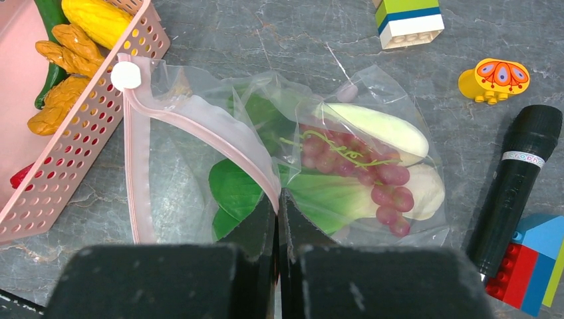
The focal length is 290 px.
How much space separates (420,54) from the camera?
14.23 inches

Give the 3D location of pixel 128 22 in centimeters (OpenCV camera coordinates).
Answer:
(-16.6, -15.0, 31.1)

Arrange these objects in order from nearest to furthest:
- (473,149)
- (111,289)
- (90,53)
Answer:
(111,289) < (90,53) < (473,149)

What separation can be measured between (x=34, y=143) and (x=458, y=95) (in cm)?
51.6

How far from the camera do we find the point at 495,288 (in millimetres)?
305

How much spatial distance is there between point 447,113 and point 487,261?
0.173m

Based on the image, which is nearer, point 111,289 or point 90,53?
point 111,289

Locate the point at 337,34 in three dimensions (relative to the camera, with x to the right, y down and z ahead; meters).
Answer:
(0.072, -0.159, 0.363)

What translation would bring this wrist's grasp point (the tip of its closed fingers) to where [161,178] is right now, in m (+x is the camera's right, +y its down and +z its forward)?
(-0.137, 0.004, 0.183)

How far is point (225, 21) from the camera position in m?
0.363

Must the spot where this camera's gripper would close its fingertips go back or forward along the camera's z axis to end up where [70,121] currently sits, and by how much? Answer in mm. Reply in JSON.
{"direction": "forward", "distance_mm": 108}

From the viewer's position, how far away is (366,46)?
0.362 metres

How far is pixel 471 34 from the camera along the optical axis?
0.366m

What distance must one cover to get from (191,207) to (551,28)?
504 mm

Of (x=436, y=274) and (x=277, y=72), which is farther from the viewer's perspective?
(x=277, y=72)

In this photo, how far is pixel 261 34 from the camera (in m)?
0.361

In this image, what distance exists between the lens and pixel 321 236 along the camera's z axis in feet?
0.277

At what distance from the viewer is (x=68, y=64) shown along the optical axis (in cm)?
32.0

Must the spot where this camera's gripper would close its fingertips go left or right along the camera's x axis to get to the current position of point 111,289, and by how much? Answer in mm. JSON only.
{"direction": "left", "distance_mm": 17}

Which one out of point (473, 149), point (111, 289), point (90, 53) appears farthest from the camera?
point (473, 149)

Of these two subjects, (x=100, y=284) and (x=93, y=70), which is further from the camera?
(x=93, y=70)

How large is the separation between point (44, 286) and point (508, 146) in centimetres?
55.1

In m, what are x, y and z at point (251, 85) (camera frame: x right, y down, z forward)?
(-0.035, -0.091, 0.347)

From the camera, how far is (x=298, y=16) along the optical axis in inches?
14.38

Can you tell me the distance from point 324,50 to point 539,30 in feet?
0.917

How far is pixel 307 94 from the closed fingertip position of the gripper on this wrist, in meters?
0.226

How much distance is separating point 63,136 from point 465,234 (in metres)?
0.435
